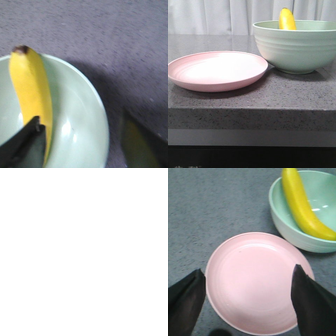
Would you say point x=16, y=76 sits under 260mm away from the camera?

Yes.

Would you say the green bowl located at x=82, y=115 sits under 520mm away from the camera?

Yes.

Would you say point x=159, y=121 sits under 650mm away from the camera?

Yes.

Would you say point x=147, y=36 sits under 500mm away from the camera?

Yes.

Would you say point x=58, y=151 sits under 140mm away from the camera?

Yes.

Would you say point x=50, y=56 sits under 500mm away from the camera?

Yes.

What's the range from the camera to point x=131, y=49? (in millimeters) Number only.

301

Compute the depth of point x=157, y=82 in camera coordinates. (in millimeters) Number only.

288

